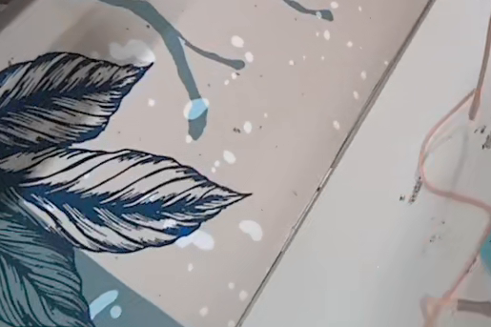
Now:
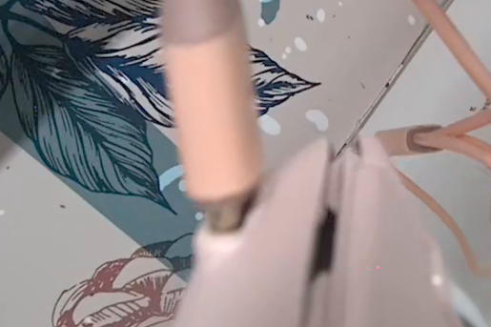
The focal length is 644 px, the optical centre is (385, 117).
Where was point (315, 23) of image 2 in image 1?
[242, 135]
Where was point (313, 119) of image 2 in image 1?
[247, 230]
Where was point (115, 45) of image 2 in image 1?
[40, 173]
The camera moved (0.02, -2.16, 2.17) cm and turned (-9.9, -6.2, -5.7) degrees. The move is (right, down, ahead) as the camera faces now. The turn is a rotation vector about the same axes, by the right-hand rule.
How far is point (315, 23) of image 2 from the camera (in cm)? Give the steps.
Match in image 1: (242, 135)
Lens distortion: small, but non-square pixels can throw off triangulation
Depth ≈ 68.2 cm
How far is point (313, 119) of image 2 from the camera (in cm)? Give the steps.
Match in image 1: (247, 230)
Lens distortion: small, but non-square pixels can throw off triangulation
Depth ≈ 68.3 cm
